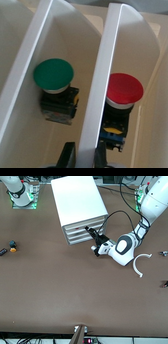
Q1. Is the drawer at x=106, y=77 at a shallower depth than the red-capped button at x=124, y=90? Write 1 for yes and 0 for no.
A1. 1

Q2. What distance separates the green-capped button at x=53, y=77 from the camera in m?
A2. ~0.206 meters

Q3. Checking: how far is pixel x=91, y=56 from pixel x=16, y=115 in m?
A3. ~0.111 meters

